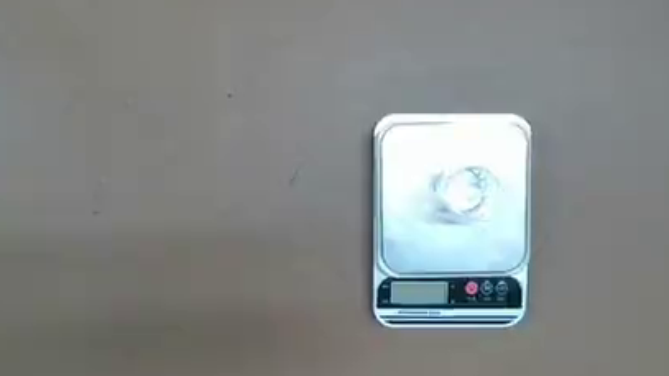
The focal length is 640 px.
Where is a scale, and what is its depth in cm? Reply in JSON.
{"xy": [451, 173], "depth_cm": 58.5}
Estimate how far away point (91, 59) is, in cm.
60.8
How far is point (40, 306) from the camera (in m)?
0.633
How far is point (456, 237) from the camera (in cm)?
59.3
